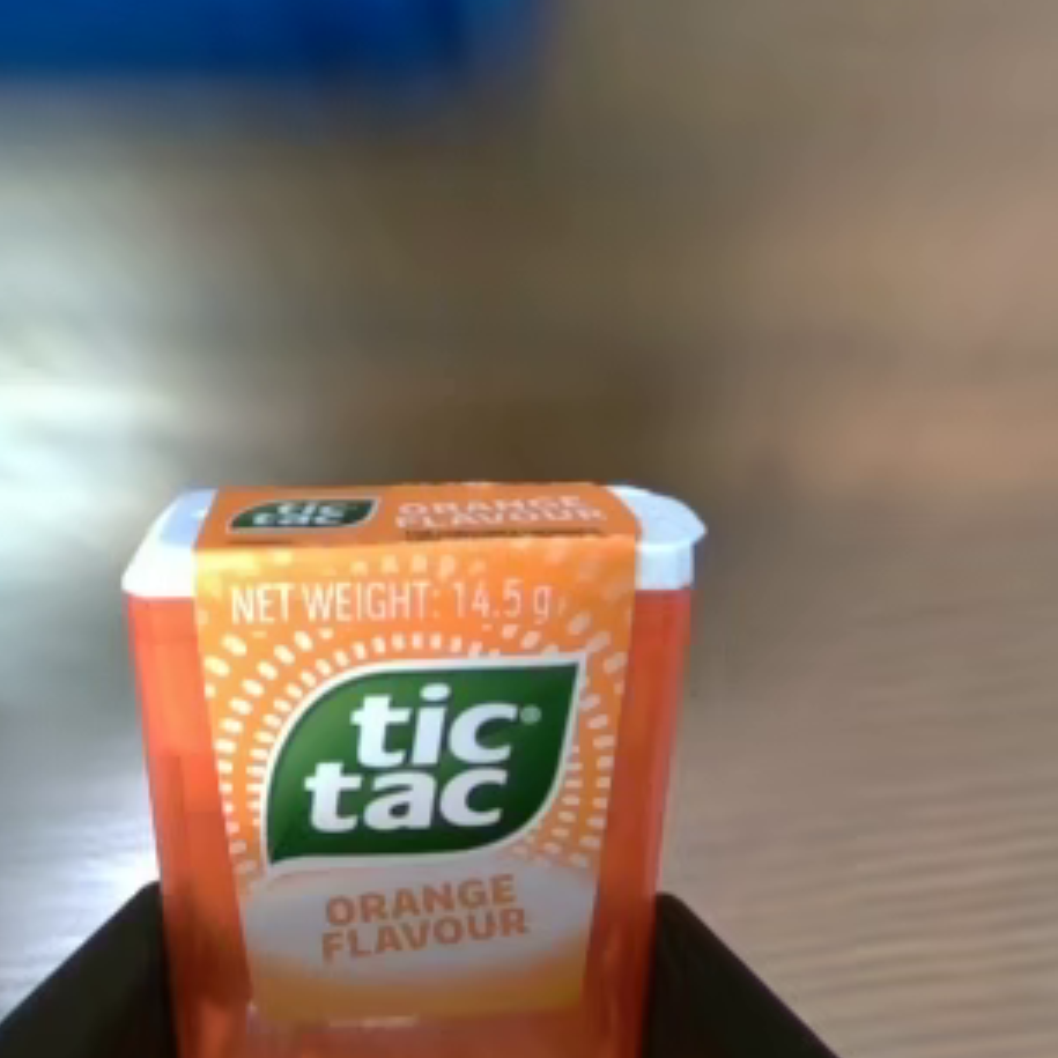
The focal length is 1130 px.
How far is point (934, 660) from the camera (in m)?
0.185
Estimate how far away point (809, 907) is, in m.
0.188
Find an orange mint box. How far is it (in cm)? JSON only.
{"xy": [407, 640], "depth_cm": 7.6}
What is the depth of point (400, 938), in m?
0.082
